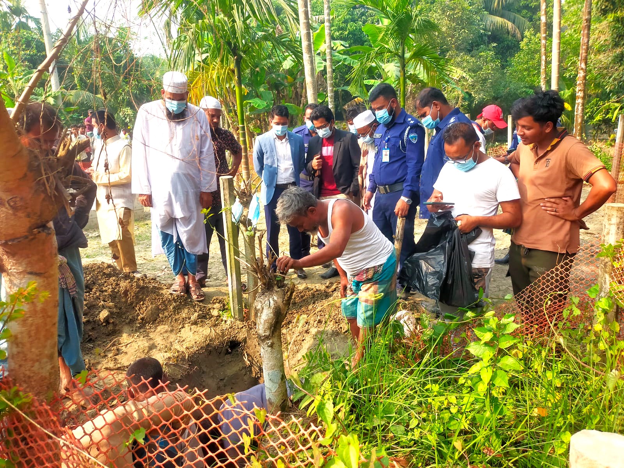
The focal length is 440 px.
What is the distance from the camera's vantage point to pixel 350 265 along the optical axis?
3.04 m

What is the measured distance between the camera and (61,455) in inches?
67.0

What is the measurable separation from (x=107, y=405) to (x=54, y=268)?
597 mm

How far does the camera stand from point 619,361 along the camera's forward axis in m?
2.26

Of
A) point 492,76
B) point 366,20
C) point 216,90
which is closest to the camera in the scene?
point 216,90

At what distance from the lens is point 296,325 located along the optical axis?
13.4 ft

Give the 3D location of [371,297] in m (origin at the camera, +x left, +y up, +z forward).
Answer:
(-0.36, -0.38, 2.64)

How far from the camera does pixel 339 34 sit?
24828 mm

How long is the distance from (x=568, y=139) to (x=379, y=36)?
841 cm

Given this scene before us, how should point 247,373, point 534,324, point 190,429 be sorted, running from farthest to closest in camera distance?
point 247,373
point 534,324
point 190,429

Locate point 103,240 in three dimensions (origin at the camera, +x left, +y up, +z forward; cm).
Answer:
(251, -8, 528)

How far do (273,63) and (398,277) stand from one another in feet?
37.7

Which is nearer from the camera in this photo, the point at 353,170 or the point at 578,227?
the point at 578,227

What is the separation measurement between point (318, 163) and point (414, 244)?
1.50m

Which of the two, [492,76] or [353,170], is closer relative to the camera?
[353,170]

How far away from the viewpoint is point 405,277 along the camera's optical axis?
3.29 m

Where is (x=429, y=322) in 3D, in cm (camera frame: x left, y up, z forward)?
(-89, -68, 335)

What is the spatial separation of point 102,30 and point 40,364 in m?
1.39

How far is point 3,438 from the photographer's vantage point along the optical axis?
5.65 ft

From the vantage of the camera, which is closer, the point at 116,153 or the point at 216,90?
the point at 116,153

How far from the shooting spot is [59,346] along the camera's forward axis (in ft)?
10.2

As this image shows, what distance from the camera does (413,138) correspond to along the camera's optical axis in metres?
4.36

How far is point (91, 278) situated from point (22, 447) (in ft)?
10.8
